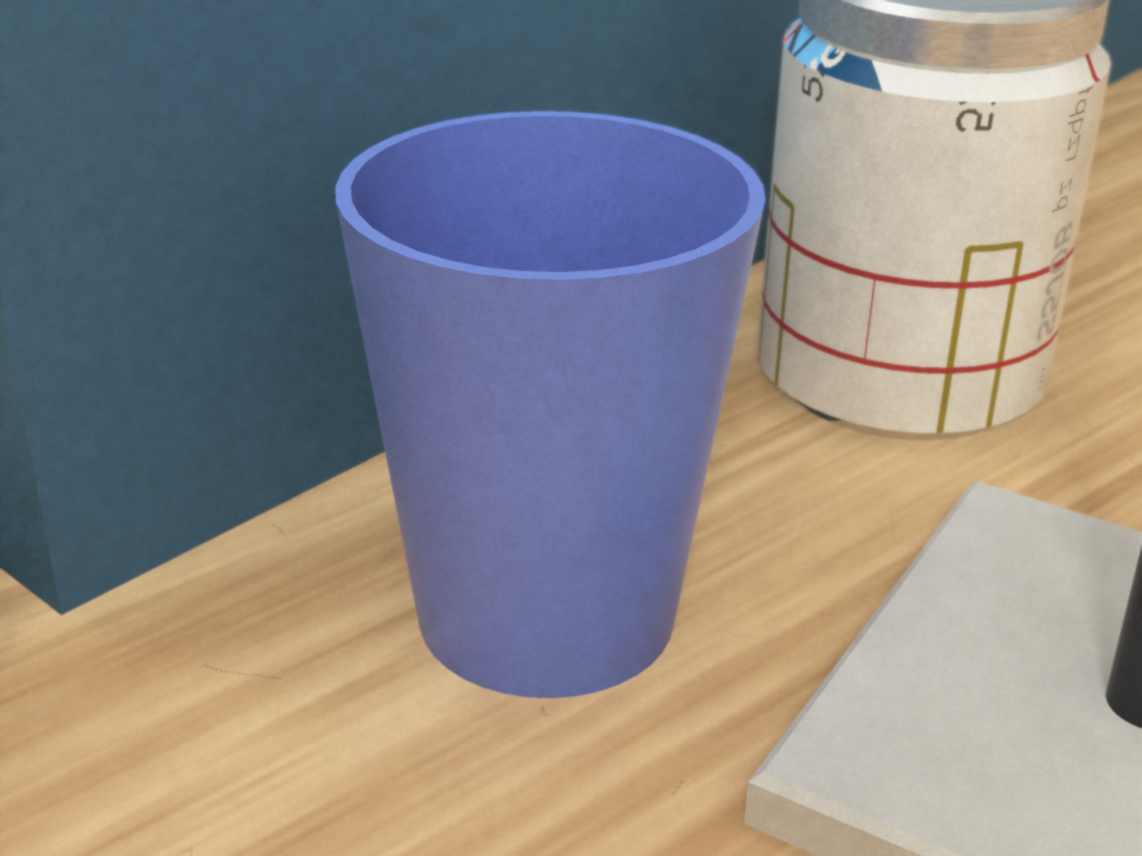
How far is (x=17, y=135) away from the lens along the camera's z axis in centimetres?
31.5

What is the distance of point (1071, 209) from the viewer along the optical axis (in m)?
0.414

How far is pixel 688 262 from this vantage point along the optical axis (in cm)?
28.8

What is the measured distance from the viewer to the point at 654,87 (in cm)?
46.0

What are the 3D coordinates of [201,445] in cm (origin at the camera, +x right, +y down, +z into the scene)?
(-8.8, 0.4, 38.1)

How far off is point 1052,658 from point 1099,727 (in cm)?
2.2

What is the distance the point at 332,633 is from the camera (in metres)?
0.364

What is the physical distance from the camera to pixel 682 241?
347 mm

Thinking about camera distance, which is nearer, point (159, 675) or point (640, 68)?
point (159, 675)

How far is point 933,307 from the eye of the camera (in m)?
0.413

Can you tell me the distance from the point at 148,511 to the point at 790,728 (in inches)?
6.26

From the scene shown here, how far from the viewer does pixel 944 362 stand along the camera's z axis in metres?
0.421

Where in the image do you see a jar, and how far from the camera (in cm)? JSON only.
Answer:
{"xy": [927, 207], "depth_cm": 39.9}

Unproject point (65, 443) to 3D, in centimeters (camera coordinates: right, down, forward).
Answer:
(-11.1, 0.3, 35.1)

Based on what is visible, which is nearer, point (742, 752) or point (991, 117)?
point (742, 752)

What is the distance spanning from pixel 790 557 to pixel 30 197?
19.3 centimetres

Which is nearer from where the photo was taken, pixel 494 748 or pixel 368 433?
pixel 494 748

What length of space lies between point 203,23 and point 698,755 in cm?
18.5
